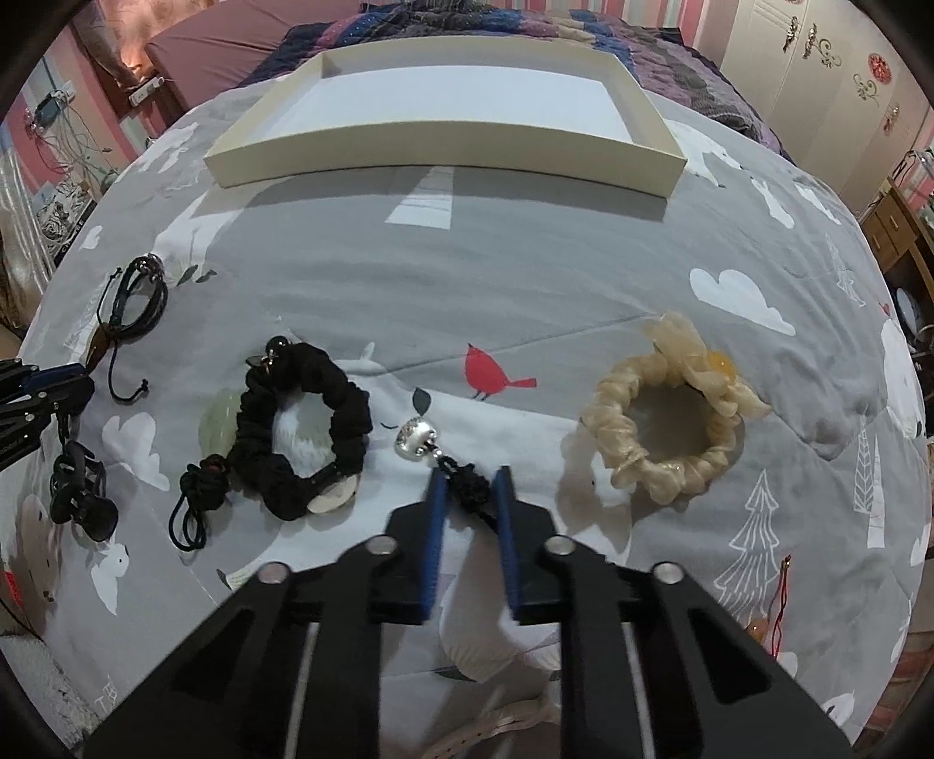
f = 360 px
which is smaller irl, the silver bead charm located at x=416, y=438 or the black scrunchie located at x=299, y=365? The silver bead charm
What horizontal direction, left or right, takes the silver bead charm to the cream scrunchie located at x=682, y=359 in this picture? Right
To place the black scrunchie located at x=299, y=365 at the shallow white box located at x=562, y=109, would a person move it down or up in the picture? Up
